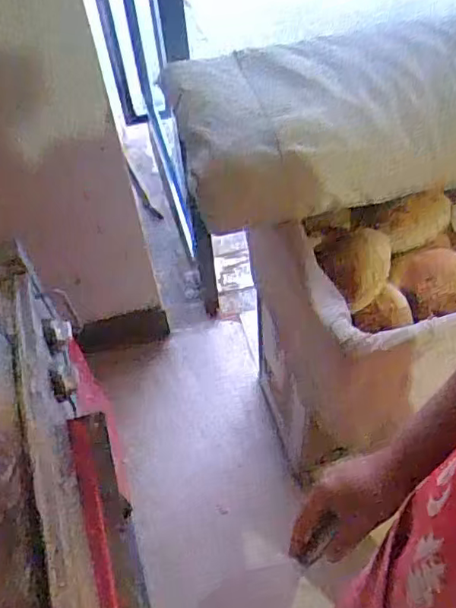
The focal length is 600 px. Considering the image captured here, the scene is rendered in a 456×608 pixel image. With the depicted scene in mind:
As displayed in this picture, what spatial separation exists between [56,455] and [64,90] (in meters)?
0.648

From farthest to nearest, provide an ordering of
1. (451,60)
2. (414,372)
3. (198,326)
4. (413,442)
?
(198,326)
(451,60)
(414,372)
(413,442)

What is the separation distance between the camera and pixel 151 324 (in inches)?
62.24

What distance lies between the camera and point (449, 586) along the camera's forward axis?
335mm

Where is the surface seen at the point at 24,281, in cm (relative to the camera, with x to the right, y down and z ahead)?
(-29.5, -3.1, 89.2)

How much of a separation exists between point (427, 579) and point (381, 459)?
186mm

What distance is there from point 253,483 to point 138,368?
16.41 inches

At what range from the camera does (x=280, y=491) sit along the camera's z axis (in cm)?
136.0

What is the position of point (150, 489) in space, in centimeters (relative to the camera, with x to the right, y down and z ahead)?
(-17.6, 41.9, 132.7)

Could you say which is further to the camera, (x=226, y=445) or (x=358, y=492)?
(x=226, y=445)

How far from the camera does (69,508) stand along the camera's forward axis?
0.732 m

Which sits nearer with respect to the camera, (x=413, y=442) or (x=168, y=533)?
(x=413, y=442)

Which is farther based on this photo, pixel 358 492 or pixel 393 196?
pixel 393 196

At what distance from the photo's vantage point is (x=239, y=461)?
55.05 inches

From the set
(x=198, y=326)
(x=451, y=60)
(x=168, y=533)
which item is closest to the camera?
(x=451, y=60)

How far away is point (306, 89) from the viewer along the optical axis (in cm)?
79.8

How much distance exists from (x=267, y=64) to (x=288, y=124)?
2.98 inches

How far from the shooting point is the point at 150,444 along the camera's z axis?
1.413 metres

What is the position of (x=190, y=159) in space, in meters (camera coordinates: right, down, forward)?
(-0.047, -0.180, 0.780)

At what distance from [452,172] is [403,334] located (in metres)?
0.335

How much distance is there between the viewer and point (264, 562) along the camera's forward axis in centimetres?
131.0

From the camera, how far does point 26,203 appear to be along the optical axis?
142.5cm

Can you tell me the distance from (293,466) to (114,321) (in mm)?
593
